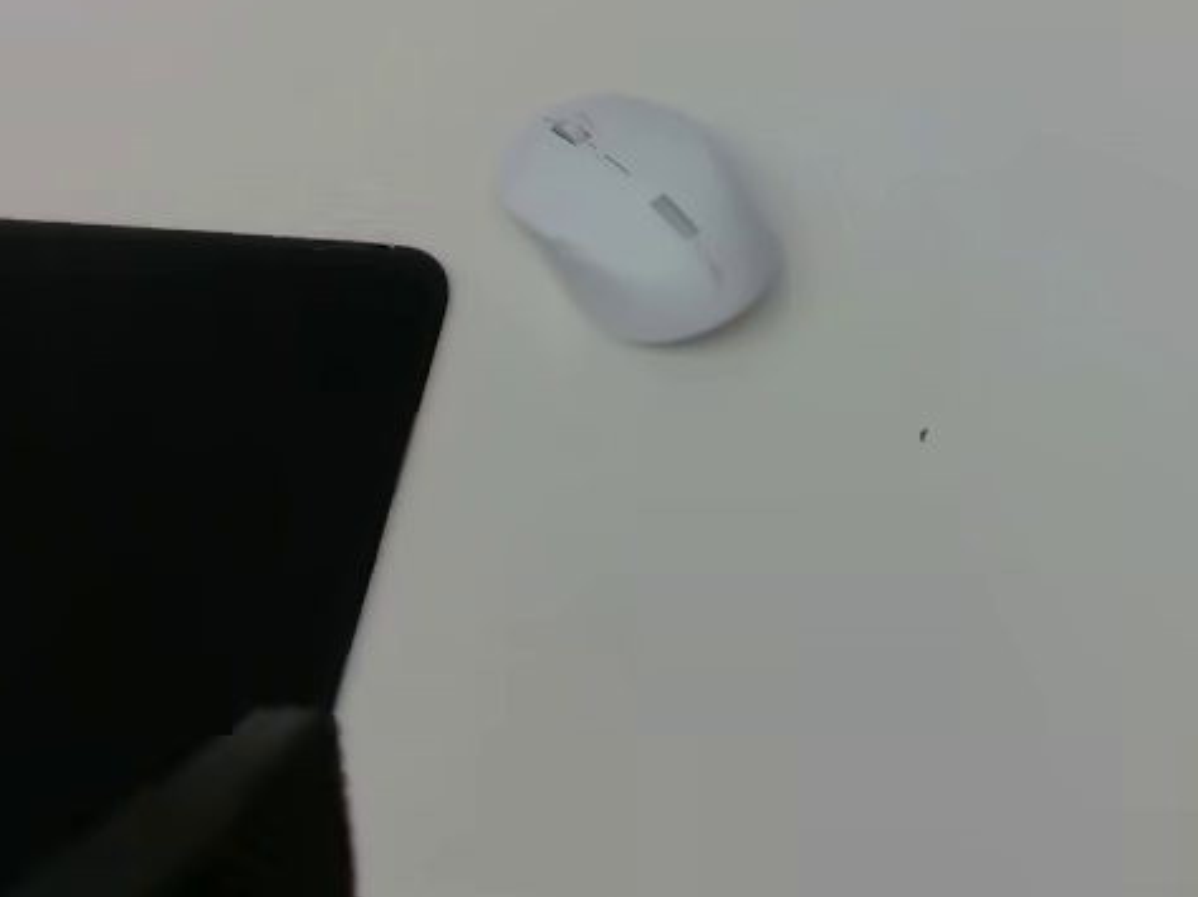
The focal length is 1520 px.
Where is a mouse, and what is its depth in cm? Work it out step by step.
Pixel: (643, 221)
Opposite edges: (558, 275), (719, 157)
Span in the image = √((719 − 558)² + (275 − 157)²) = 200 px
Actual span ≈ 5.9 cm
Depth = focal length × actual span / span in the image = 1520 × 5.9 / 200 = 44.8 cm
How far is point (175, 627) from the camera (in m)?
0.403
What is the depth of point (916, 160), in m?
0.485
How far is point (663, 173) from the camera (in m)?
0.443
